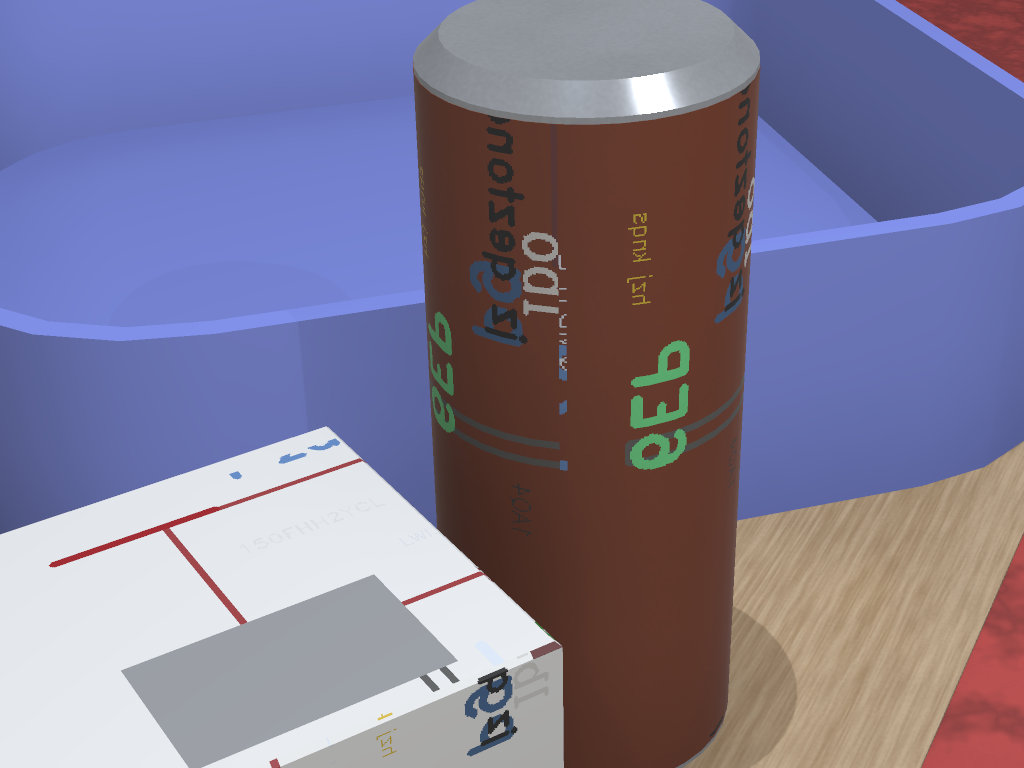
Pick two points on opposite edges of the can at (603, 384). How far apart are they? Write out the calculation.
Actual size ≈ 5.1 cm
Edges: (430, 384), (743, 384)
Size in pixels = 743 - 430 = 313 px
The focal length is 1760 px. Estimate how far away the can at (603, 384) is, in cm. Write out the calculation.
Depth = focal length · actual size / size in pixels = 1760 · 5.1 / 313 = 28.7 cm
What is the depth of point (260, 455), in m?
0.277
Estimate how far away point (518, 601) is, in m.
0.292
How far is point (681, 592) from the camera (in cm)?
29.3
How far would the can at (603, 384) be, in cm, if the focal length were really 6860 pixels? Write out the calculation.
Depth = focal length · actual size / size in pixels = 6860 · 5.1 / 313 = 111.8 cm
